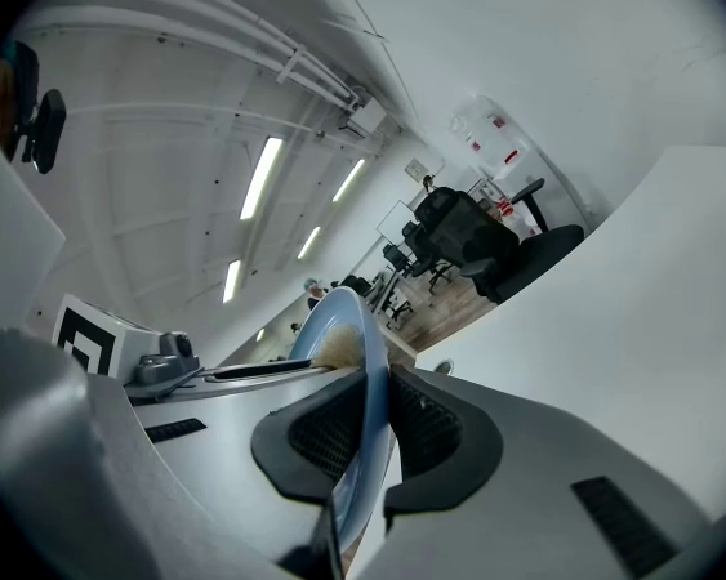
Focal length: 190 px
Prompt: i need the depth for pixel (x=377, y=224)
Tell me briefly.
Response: Somewhere near 494 centimetres.

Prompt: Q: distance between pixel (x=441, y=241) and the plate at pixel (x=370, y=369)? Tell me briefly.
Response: ~115 centimetres

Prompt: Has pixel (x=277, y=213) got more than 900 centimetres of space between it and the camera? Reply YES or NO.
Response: NO.

